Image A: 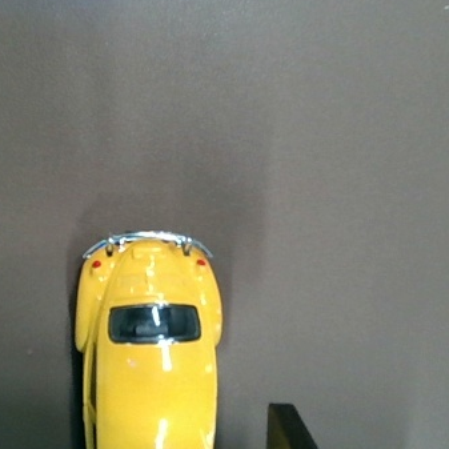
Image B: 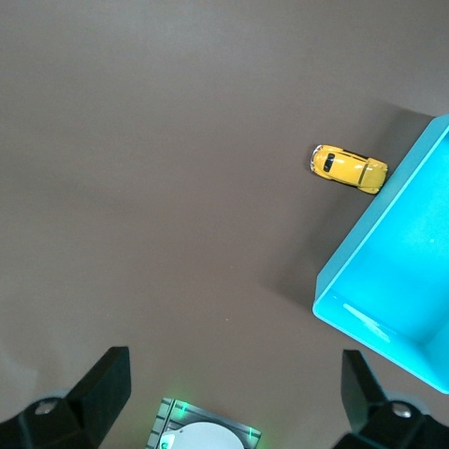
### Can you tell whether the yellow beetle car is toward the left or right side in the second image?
right

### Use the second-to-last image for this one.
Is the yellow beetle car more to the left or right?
left

